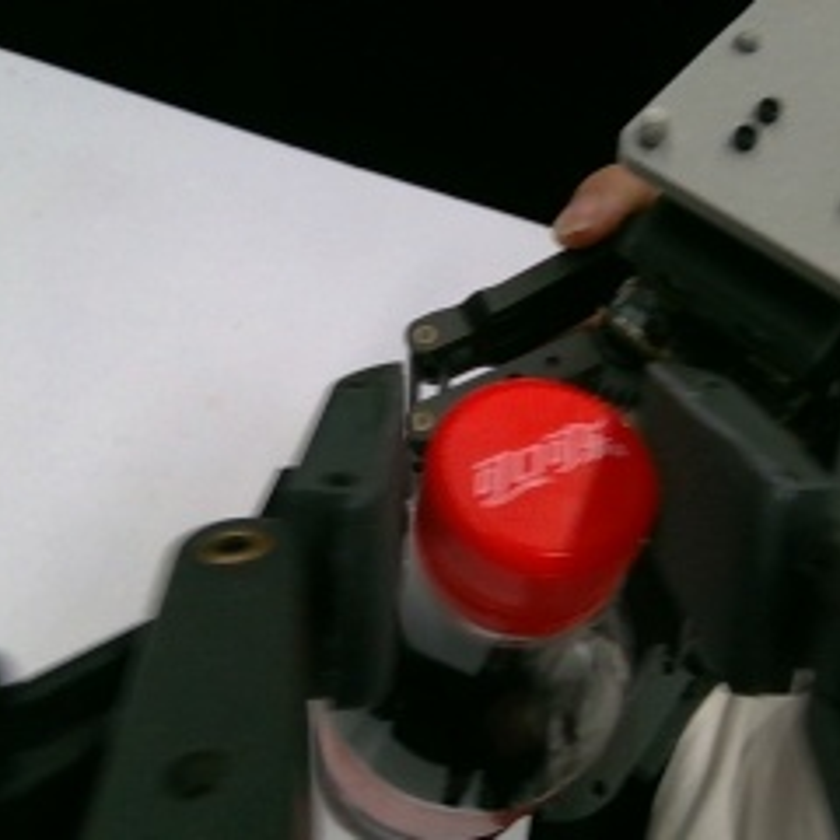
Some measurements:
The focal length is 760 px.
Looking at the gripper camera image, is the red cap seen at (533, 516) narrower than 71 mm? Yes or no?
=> Yes.
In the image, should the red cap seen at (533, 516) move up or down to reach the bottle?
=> Down.
